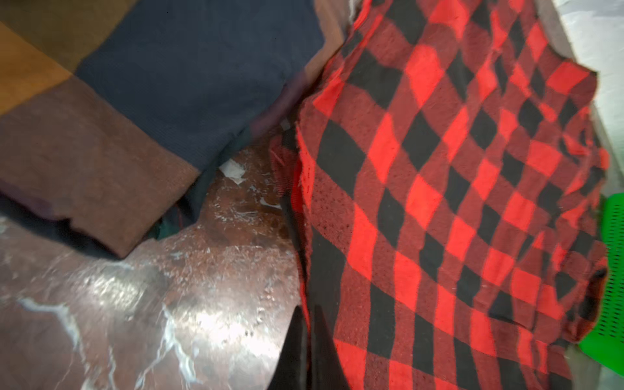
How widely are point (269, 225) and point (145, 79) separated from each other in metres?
0.105

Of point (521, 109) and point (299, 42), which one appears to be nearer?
point (299, 42)

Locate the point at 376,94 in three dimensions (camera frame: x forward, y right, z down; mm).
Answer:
(166, 50, -71)

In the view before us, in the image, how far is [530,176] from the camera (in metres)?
0.272

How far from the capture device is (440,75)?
0.192 metres

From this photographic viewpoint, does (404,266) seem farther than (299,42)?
Yes

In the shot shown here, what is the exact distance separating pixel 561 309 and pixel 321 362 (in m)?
0.432

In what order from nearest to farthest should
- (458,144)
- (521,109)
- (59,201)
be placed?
(59,201), (458,144), (521,109)

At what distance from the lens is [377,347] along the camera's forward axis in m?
0.180

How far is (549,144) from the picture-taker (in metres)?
0.279

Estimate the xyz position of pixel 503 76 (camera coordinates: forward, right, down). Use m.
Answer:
(0.243, 0.215, -0.122)

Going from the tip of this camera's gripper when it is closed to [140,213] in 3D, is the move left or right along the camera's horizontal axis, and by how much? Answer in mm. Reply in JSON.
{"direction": "left", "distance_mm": 74}

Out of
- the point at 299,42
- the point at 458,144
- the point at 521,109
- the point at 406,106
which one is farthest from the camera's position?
the point at 521,109

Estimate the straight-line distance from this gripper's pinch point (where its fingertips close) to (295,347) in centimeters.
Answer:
2.6

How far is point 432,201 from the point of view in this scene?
210 mm

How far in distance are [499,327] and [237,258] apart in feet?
1.043

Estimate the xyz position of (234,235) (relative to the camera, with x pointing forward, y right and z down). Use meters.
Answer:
(0.153, -0.053, 0.027)

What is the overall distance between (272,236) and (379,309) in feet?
0.355

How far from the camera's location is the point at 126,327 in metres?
0.130

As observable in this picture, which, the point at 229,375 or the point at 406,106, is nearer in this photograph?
the point at 229,375

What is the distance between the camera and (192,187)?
0.116m

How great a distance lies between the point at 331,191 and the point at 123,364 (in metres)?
0.162

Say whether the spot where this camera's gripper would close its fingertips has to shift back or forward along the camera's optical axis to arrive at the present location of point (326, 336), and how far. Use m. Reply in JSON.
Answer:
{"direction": "back", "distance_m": 0.020}

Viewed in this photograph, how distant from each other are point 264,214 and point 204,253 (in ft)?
0.152

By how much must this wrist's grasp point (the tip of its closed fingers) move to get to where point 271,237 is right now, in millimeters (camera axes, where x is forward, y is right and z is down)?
(70, -29, -20)

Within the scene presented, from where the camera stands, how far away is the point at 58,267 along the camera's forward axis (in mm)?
116

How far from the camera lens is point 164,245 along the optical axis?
0.446 feet
